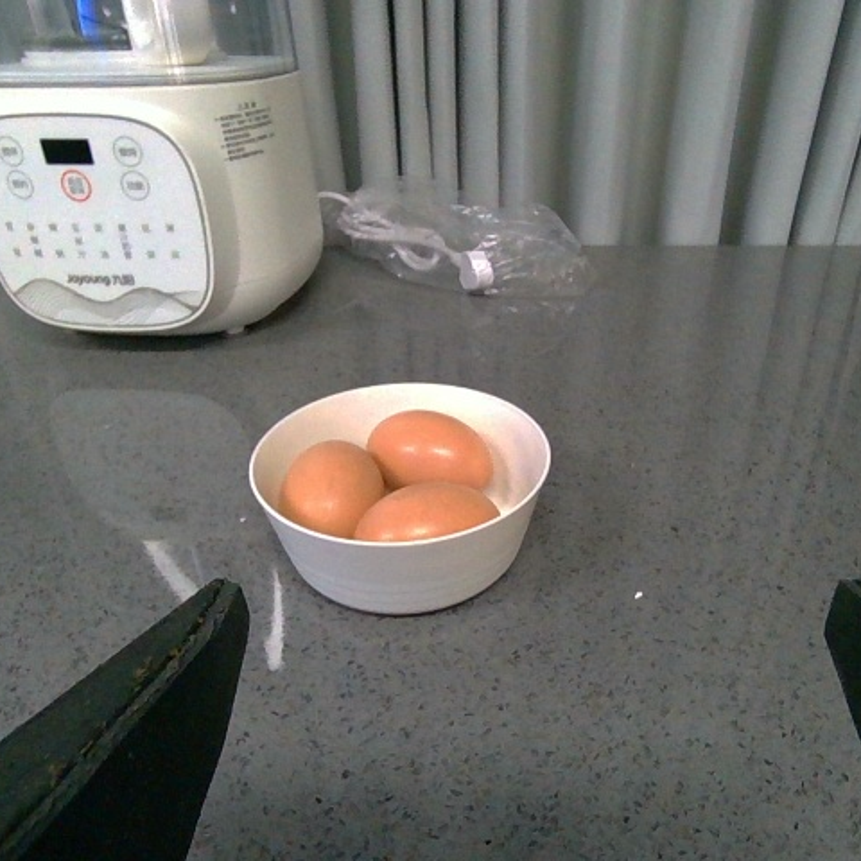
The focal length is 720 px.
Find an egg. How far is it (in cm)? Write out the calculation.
Location: (418, 447)
Endpoints: (366, 447), (488, 450)
Apparent size = √((488 - 366)² + (450 - 447)²) = 122 px
Actual size ≈ 5.4 cm
Depth = focal length × actual size / apparent size = 720 × 5.4 / 122 = 31.9 cm
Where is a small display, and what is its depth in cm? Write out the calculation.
Location: (63, 151)
Endpoints: (43, 151), (90, 151)
Apparent size = 90 - 43 = 47 px
Actual size ≈ 2.9 cm
Depth = focal length × actual size / apparent size = 720 × 2.9 / 47 = 44.4 cm
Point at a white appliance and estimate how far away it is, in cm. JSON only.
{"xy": [139, 169], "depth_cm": 41.8}
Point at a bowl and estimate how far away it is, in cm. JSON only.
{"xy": [402, 578], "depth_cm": 25.0}
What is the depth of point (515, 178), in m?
0.68
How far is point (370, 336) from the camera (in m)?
0.52
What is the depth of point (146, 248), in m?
0.44
